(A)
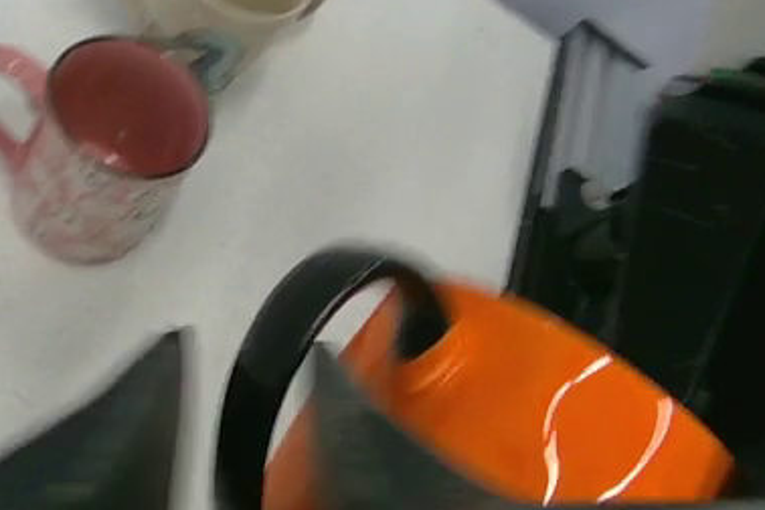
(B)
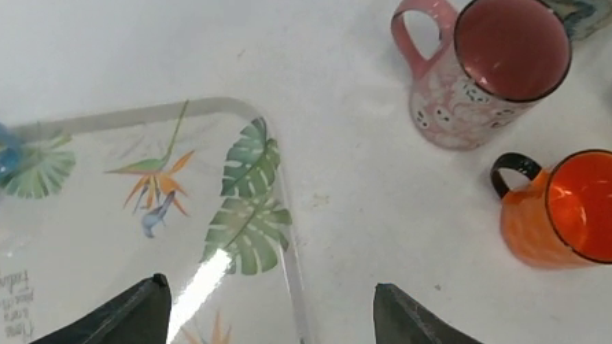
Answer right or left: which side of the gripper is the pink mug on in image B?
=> right
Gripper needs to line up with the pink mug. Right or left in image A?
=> left
